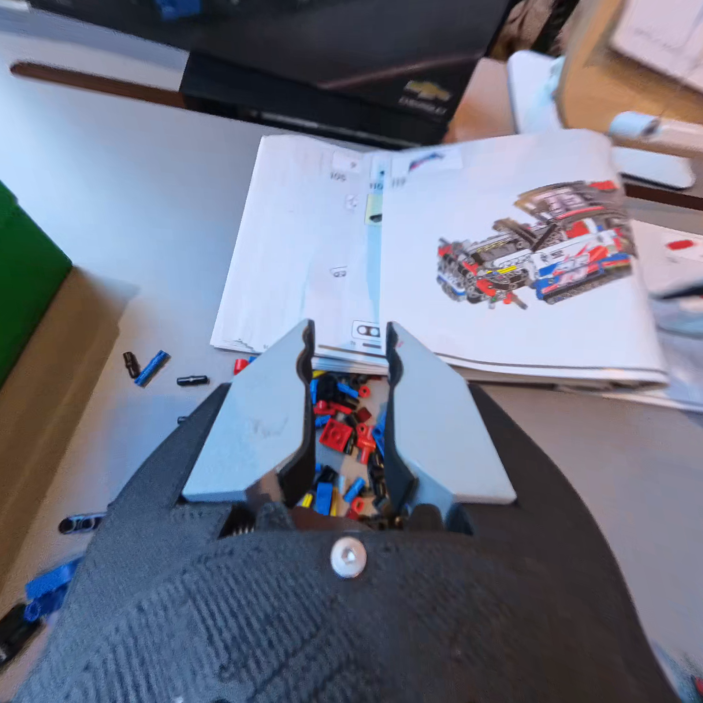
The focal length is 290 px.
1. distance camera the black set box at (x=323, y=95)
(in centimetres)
28.3 centimetres.
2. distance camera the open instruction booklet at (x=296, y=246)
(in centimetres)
22.0 centimetres.
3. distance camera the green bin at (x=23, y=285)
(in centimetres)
15.9 centimetres.
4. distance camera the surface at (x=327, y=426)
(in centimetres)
18.2 centimetres.
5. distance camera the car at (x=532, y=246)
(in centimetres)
21.0 centimetres.
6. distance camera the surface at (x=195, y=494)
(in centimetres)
6.3 centimetres.
